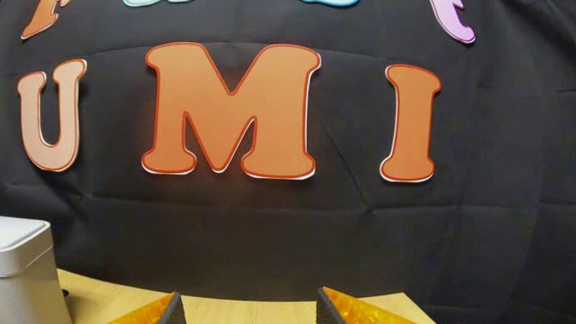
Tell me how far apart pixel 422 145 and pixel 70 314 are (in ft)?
3.373

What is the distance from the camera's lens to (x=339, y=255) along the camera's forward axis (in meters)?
0.662

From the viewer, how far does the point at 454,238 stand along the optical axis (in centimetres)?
71.8

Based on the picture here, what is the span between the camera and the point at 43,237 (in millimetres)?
320

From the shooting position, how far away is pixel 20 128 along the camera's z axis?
18.68 inches

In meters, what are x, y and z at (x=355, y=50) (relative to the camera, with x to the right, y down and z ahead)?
(0.178, -0.312, 0.608)

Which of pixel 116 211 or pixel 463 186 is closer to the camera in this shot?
pixel 116 211

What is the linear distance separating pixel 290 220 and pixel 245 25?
0.541 meters

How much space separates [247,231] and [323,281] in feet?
0.908

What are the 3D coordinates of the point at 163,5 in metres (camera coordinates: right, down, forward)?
(-0.298, -0.474, 0.535)

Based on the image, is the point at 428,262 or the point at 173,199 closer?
the point at 173,199

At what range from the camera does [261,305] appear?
2.114 feet

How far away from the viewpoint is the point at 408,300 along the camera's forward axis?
69.5cm

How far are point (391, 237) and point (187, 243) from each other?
0.538m

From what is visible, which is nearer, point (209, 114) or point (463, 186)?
point (209, 114)

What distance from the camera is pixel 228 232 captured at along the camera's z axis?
1.991 feet

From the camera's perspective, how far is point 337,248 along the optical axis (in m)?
0.657

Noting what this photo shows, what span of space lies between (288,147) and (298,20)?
0.362 m

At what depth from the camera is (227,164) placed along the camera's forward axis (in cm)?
57.8

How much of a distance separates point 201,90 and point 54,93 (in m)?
0.420

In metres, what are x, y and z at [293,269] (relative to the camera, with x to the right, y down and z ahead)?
(0.024, 0.312, 0.649)
